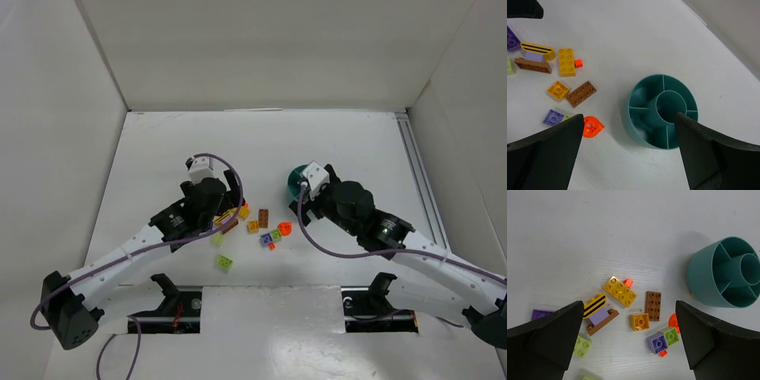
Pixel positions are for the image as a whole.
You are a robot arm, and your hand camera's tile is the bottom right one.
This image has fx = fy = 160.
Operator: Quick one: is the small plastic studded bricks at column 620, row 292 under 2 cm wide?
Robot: Nope.
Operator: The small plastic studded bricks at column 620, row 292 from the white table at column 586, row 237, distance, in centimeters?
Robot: Around 12.9 cm.
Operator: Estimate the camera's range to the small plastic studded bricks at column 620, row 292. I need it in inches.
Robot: Looks like 11.9 in.
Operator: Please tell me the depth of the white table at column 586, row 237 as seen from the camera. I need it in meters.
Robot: Looks like 0.310 m.
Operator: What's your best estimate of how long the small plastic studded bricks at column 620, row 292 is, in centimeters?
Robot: 6.4 cm end to end.
